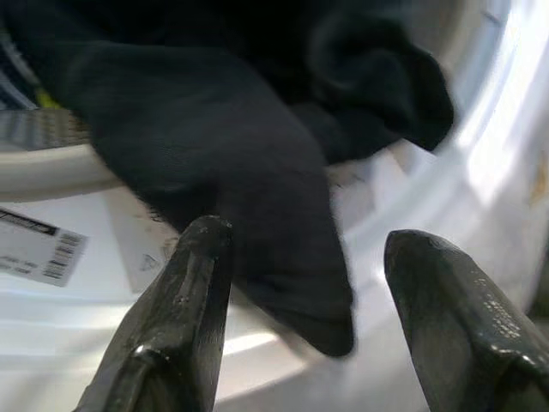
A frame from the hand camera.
Prompt: Which is farther away in this picture, pixel 339,390 or pixel 274,215? Tell me briefly.
Response: pixel 339,390

Prompt: If I'm looking through this camera, how far away is pixel 458,43? Tell me briefly.
Response: Depth: 242 mm.

Prompt: What's the distance from my viewpoint to pixel 334,305? Tell me briefly.
Response: Roughly 134 mm.

Prompt: Which is nearest the camera out of pixel 248,163 and pixel 473,172? Answer in a sentence.
Response: Pixel 248,163 is closest.

Prompt: Give me the range from the camera to pixel 443,177. Tell me briefly.
Response: Estimated at 246 mm.

Prompt: how far between pixel 339,390 and pixel 443,177
Tell me briefly.
Response: roughly 157 mm

Prompt: need distance pixel 248,163 to pixel 274,215
Tell me briefly.
Response: Roughly 22 mm in a straight line.

Prompt: In three-dimensional space, how far apart are pixel 458,43 and pixel 473,172? Answer in a sentence.
Response: That's roughly 91 mm.

